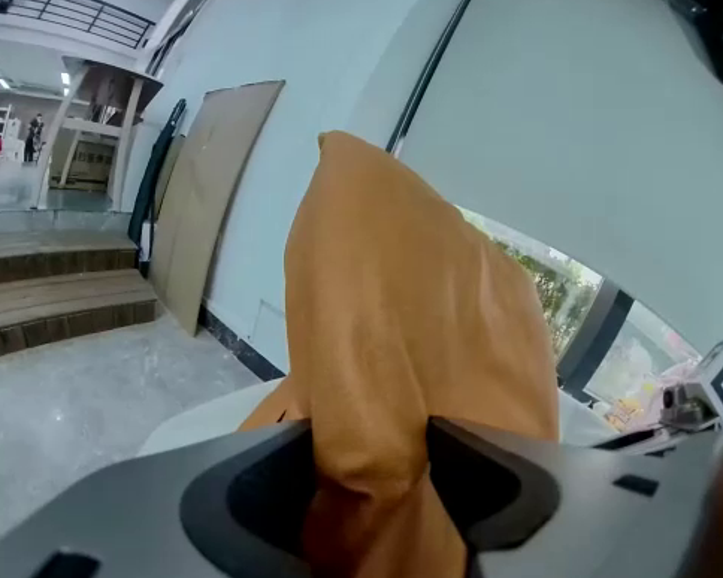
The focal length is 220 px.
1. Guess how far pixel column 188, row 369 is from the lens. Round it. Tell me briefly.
It's about 66 centimetres away.
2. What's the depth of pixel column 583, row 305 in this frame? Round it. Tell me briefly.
57 centimetres, roughly.
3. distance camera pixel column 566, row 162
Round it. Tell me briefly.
It's 49 centimetres away.
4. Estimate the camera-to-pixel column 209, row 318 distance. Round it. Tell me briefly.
Depth: 85 centimetres.
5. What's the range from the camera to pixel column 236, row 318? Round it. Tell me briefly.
Looks like 78 centimetres.
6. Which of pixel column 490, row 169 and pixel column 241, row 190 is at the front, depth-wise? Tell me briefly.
Pixel column 490, row 169.
